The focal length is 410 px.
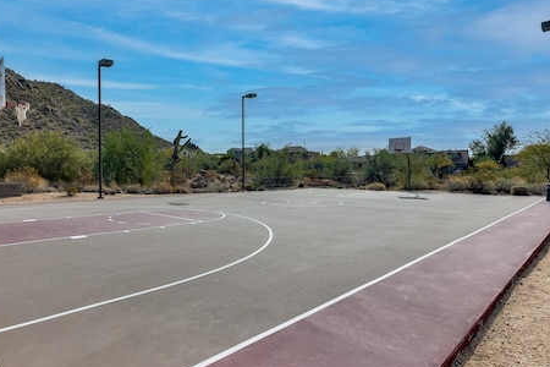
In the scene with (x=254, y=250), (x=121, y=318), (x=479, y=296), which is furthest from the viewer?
(x=254, y=250)

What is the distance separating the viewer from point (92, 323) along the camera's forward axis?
14.4ft

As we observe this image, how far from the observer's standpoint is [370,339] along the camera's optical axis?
13.9 ft

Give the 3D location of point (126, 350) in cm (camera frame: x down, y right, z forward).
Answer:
(158, -141, 378)

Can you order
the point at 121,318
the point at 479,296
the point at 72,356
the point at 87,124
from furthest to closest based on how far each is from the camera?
1. the point at 87,124
2. the point at 479,296
3. the point at 121,318
4. the point at 72,356

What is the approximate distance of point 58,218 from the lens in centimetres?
1291

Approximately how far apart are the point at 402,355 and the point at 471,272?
147 inches

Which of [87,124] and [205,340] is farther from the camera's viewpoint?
[87,124]

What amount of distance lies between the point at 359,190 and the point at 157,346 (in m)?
29.5

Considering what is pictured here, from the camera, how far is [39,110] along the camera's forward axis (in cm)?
5110

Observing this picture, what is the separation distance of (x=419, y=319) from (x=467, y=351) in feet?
2.03

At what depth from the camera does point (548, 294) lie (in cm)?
628

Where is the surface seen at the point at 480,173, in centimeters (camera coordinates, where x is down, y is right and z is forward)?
(-83, 1570, 3289)

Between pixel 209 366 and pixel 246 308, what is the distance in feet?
4.80

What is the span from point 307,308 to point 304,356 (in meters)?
1.27

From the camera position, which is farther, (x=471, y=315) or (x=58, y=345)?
(x=471, y=315)

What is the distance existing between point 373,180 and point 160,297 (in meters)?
35.4

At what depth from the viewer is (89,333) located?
4137mm

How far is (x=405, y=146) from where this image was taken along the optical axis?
1387 inches

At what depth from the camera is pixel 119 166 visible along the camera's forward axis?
1089 inches

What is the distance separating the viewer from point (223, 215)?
14.4 meters

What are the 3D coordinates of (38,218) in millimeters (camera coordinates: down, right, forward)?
(1155, -7834, 12838)

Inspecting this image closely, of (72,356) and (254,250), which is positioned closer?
(72,356)
